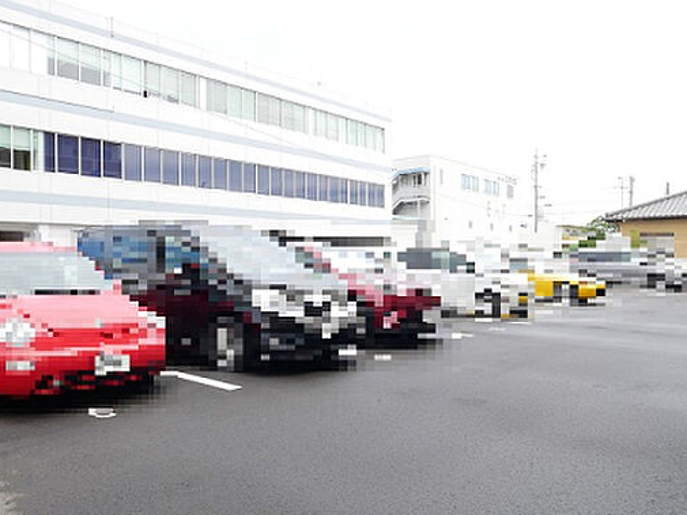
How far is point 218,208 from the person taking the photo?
34.1 metres

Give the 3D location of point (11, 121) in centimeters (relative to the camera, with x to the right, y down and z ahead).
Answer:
(-1376, -563, 2582)

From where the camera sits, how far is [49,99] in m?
27.0

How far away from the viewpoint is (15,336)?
16.9 feet

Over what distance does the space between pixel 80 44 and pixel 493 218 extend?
163 feet

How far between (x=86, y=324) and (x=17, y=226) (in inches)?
945

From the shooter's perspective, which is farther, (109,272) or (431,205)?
(431,205)

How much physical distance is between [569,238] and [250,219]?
125 ft

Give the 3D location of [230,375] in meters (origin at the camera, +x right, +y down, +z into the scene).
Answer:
(-1.31, 1.38, 7.18)

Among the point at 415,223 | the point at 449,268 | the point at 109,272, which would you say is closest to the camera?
the point at 109,272

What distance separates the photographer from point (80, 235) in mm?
9054

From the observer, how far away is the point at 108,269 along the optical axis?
7.84 meters

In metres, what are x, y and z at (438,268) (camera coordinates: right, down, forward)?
(1.97, 0.23, 12.92)

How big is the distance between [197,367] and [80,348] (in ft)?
7.74

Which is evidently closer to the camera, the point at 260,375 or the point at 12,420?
the point at 12,420

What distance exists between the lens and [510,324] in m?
13.0

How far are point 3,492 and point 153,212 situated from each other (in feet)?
92.6

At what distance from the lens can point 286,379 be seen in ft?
23.1

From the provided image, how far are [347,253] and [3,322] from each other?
5.90m

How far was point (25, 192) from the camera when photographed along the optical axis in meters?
26.1

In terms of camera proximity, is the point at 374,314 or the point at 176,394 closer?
the point at 176,394

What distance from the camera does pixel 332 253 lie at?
9731 mm

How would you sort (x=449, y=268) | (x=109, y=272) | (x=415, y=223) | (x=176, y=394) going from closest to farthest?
1. (x=176, y=394)
2. (x=109, y=272)
3. (x=449, y=268)
4. (x=415, y=223)
